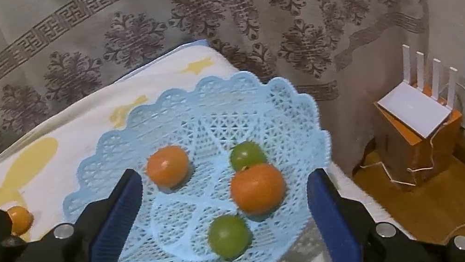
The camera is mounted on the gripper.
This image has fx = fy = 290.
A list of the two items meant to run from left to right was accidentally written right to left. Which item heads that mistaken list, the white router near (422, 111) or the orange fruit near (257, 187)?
The white router.

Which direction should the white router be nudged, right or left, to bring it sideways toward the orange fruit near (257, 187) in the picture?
Left.

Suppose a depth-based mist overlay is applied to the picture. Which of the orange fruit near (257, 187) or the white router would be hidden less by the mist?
The orange fruit.

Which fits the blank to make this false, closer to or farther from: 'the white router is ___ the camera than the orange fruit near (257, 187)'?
Closer to.

